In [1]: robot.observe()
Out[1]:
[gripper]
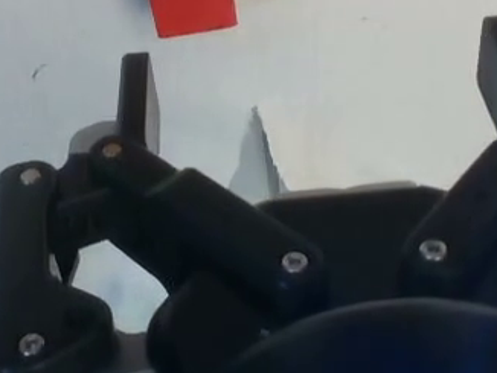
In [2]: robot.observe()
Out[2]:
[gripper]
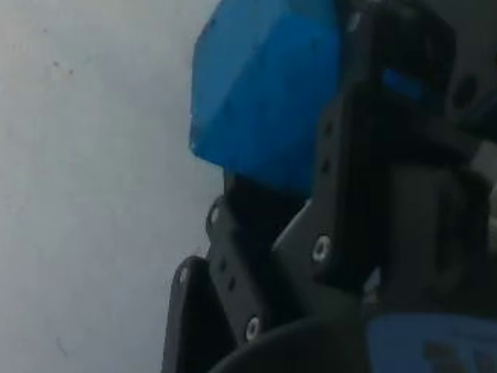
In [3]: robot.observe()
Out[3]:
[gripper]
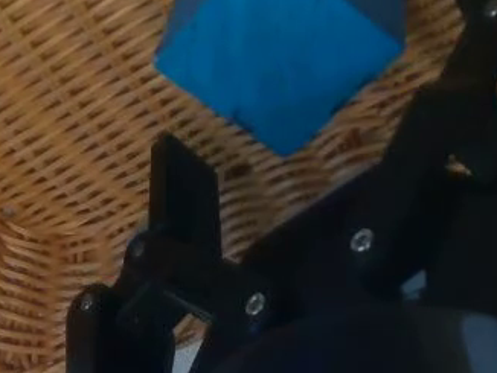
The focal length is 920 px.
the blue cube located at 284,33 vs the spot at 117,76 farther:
the spot at 117,76
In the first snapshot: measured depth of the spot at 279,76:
65.5 centimeters
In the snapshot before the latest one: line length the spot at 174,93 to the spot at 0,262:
10.5 centimeters
